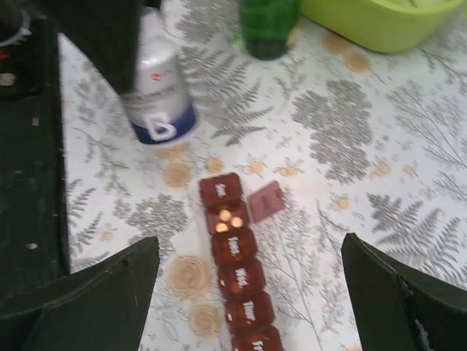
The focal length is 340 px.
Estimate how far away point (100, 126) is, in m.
0.37
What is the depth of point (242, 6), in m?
0.35
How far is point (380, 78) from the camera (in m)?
0.39
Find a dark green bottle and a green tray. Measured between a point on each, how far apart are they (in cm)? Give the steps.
Dark green bottle: at (269, 14), depth ≈ 34.3 cm
Green tray: at (383, 26), depth ≈ 34.8 cm
Offset in the image plane ≈ 12.1 cm
Depth offset = 34.8 − 34.3 = 0.5 cm
Total distance = √(offset in the image plane² + depth offset²) = √(12.1² + 0.5²) = 12.1 cm
